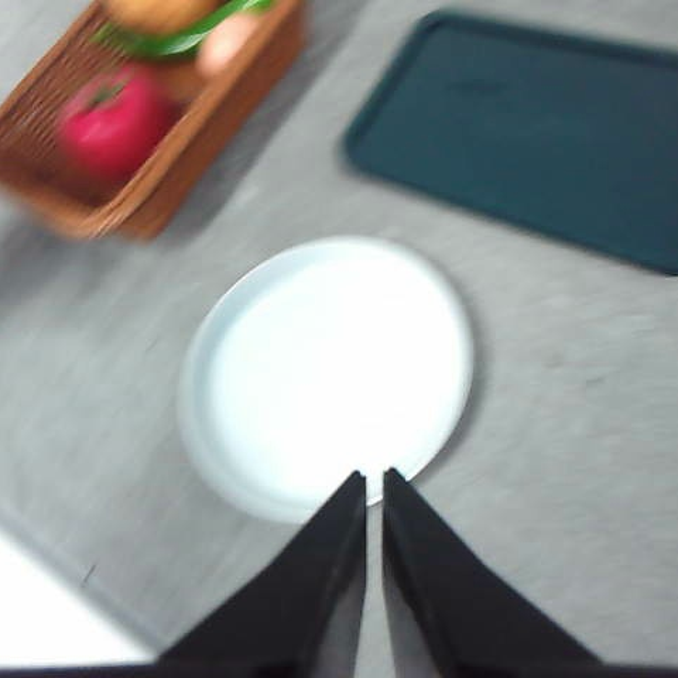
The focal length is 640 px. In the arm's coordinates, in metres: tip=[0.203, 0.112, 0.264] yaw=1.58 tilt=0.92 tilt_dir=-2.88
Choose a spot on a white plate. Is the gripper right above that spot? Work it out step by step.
White plate: pixel (334, 373)
Going straight down, the gripper lands at: (517, 618)
Offset right in the image ≈ -0.099 m
Offset up in the image ≈ 0.143 m
Image right, in the arm's axes = (cos(yaw), sin(yaw)) = (cos(1.58), sin(1.58)) = (-0.009, 1.000)
Image up, in the arm's axes = (-sin(yaw), cos(yaw)) = (-1.000, -0.009)
Move = offset right × image right + offset up × image up = -0.099 × (-0.009, 1.000) + 0.143 × (-1.000, -0.009) = (-0.142, -0.100) m
Goal = tip + move = (0.203, 0.112) + (-0.142, -0.100) = (0.061, 0.012) m
Length of the move = √((-0.142)² + (-0.100)²) = 0.174 m
Lined up (within 0.02 m)? 0.174 ≥ 0.02, so no
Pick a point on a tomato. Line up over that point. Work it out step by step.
Tomato: pixel (117, 119)
Going straight down, the gripper lands at: (517, 618)
Offset right in the image ≈ -0.250 m
Offset up in the image ≈ 0.340 m
Image right, in the arm's axes = (cos(yaw), sin(yaw)) = (cos(1.58), sin(1.58)) = (-0.009, 1.000)
Image up, in the arm's axes = (-sin(yaw), cos(yaw)) = (-1.000, -0.009)
Move = offset right × image right + offset up × image up = -0.250 × (-0.009, 1.000) + 0.340 × (-1.000, -0.009) = (-0.338, -0.253) m
Goal = tip + move = (0.203, 0.112) + (-0.338, -0.253) = (-0.135, -0.141) m
Length of the move = √((-0.338)² + (-0.253)²) = 0.422 m
Lined up before moving (within 0.02 m)? 0.422 ≥ 0.02, so no
